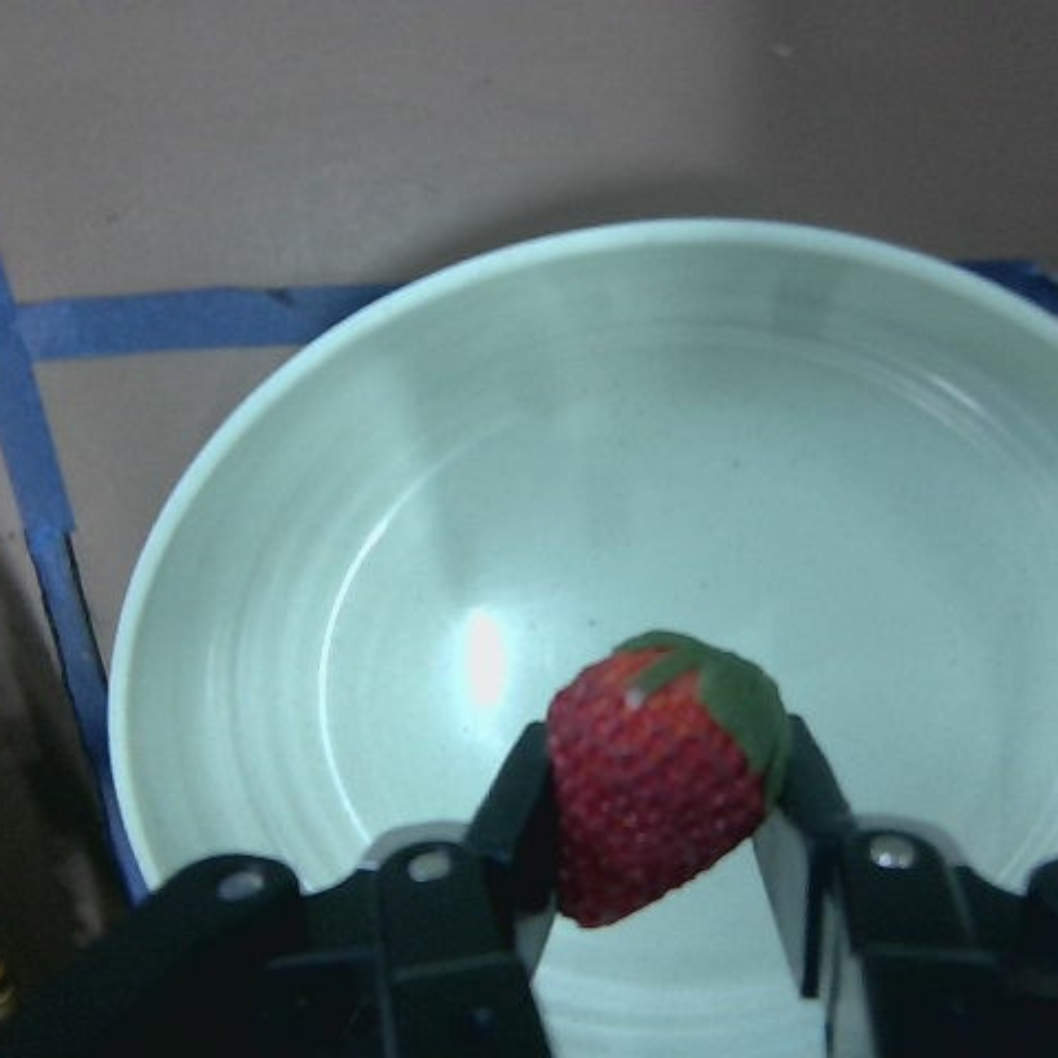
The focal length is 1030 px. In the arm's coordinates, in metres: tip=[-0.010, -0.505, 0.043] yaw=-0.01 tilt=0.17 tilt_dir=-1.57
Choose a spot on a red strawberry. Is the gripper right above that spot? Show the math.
Red strawberry: at (657, 774)
Where the gripper would land: (661, 775)
Error right in the image ≈ -0.001 m
Error up in the image ≈ 0.017 m
Image right, in the arm's axes = (cos(yaw), sin(yaw)) = (cos(-0.01), sin(-0.01)) = (1.000, -0.010)
Image up, in the arm's axes = (-sin(yaw), cos(yaw)) = (0.010, 1.000)
Move = error right · image right + error up · image up = -0.001 · (1.000, -0.010) + 0.017 · (0.010, 1.000) = (-0.001, 0.017) m
Goal = tip + move = (-0.010, -0.505) + (-0.001, 0.017) = (-0.011, -0.488) m
Distance to move = √((-0.001)² + 0.017²) = 0.017 m
Lined up (within 0.02 m)? 0.017 < 0.02, so yes
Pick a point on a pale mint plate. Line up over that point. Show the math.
Pale mint plate: at (305, 441)
Where the gripper would land: (661, 775)
Error right in the image ≈ -0.055 m
Error up in the image ≈ 0.047 m
Image right, in the arm's axes = (cos(yaw), sin(yaw)) = (cos(-0.01), sin(-0.01)) = (1.000, -0.010)
Image up, in the arm's axes = (-sin(yaw), cos(yaw)) = (0.010, 1.000)
Move = error right · image right + error up · image up = -0.055 · (1.000, -0.010) + 0.047 · (0.010, 1.000) = (-0.055, 0.048) m
Goal = tip + move = (-0.010, -0.505) + (-0.055, 0.048) = (-0.065, -0.457) m
Distance to move = √((-0.055)² + 0.048²) = 0.073 m
Lined up already (within 0.02 m)? 0.073 ≥ 0.02, so no
